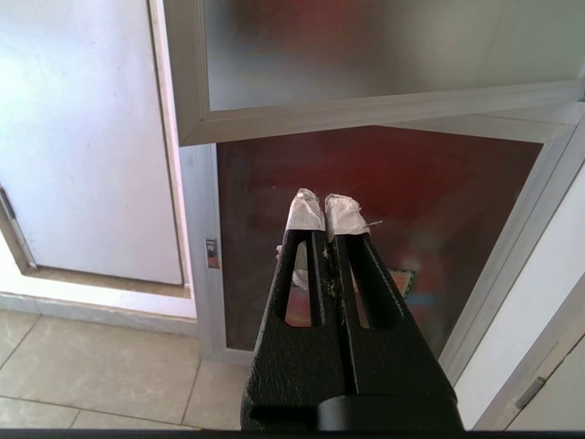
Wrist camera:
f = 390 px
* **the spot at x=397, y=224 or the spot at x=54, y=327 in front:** the spot at x=397, y=224
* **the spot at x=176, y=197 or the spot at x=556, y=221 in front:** the spot at x=556, y=221
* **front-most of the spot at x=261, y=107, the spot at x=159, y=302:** the spot at x=261, y=107
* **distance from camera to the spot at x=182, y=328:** 132.4 cm
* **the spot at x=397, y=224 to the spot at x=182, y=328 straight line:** 88.3 cm
